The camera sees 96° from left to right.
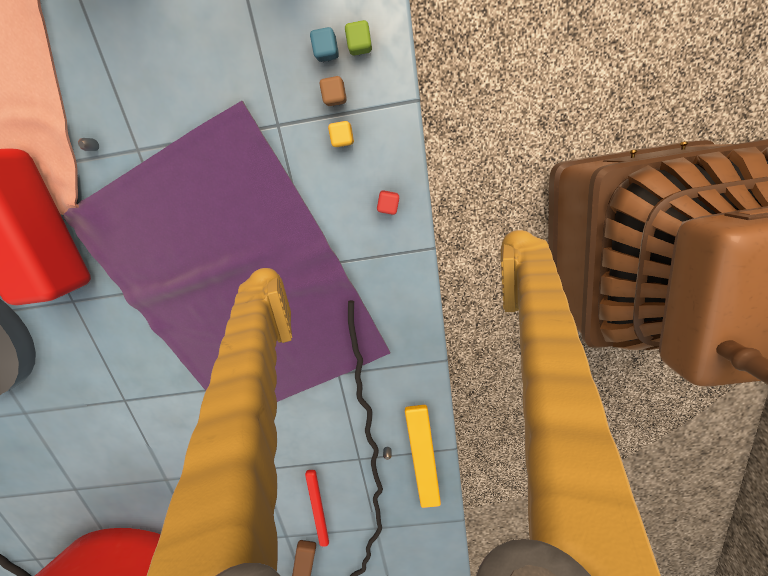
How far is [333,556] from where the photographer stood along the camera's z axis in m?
0.946

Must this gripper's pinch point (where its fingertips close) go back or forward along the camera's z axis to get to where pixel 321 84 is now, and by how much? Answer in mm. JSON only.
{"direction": "forward", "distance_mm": 275}

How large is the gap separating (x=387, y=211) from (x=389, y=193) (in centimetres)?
2.9

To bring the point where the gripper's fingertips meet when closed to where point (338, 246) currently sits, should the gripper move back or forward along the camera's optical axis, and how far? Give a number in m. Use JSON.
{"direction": "forward", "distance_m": 0.397}

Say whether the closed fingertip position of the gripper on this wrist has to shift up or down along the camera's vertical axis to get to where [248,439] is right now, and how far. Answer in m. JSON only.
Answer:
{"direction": "down", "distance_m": 0.047}

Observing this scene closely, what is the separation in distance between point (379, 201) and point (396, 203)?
28 mm

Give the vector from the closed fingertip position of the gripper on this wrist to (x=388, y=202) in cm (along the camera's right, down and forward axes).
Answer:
(0.2, -13.3, 33.4)

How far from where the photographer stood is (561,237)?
1.218 meters

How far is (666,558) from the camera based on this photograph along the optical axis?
201.5 cm

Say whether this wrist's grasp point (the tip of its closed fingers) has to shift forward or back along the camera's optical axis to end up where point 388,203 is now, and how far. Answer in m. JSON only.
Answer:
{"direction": "forward", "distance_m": 0.334}

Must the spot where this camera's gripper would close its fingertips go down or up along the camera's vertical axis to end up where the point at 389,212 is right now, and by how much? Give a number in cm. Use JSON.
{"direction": "up", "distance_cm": 11.8}

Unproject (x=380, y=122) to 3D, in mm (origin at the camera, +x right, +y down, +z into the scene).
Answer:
(-6, -264, 556)

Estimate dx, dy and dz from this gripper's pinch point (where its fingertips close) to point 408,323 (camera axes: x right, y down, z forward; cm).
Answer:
(4.3, 7.6, 45.1)

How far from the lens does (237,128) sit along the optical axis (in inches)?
21.99

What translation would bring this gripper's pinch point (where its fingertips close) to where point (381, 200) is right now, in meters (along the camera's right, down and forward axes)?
(-0.009, -0.136, 0.333)

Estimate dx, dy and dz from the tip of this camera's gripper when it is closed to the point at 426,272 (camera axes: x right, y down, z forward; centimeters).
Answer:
(7.4, -2.2, 41.2)

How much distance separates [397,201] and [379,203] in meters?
0.030

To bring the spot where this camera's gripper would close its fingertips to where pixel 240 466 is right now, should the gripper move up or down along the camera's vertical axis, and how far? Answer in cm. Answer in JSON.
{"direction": "down", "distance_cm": 5.0}

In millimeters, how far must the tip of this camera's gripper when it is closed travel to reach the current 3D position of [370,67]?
441

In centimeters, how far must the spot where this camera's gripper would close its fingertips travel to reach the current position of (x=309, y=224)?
41.6
